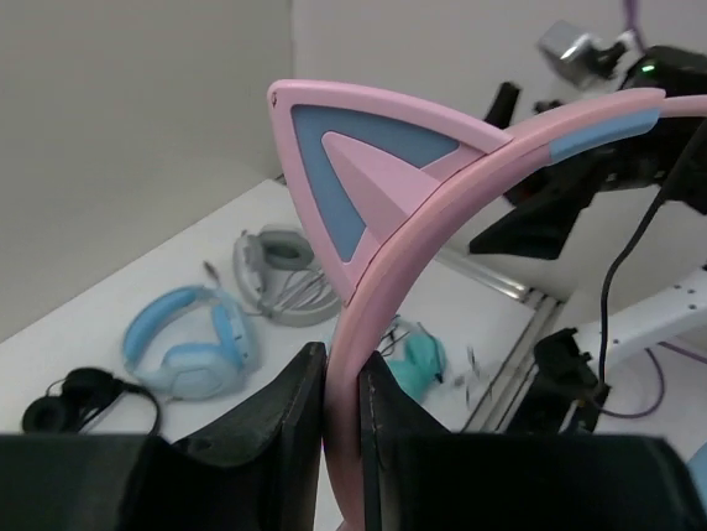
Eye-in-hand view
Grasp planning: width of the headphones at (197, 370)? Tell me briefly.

My estimate is 20.5 centimeters.

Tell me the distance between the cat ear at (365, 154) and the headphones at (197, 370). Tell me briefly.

Roughly 64.2 centimeters.

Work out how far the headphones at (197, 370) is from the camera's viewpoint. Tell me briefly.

Approximately 69.2 centimeters.

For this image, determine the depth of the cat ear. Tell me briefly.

It's roughly 10.8 centimeters from the lens.

